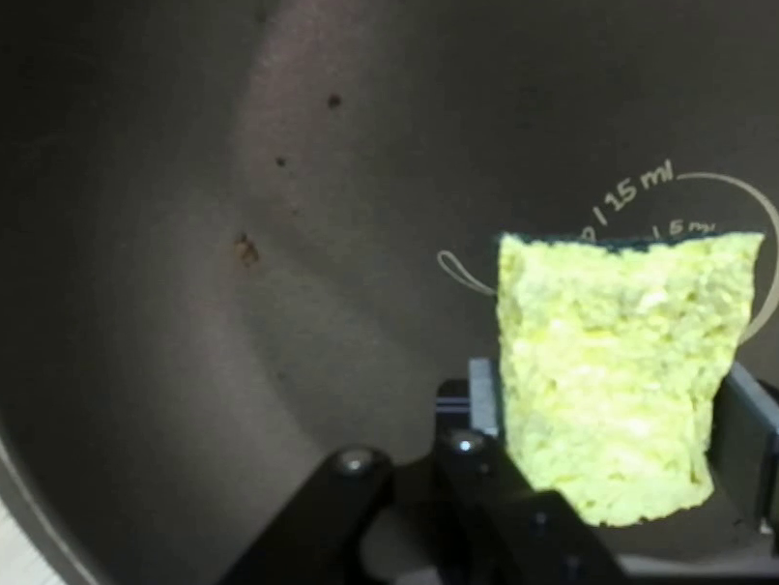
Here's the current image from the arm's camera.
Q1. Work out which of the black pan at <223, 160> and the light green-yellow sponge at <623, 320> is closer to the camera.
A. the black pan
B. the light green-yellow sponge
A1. B

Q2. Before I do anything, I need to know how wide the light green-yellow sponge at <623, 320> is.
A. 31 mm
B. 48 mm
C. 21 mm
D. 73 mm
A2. B

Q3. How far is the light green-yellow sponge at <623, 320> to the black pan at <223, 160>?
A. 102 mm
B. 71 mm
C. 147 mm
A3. A

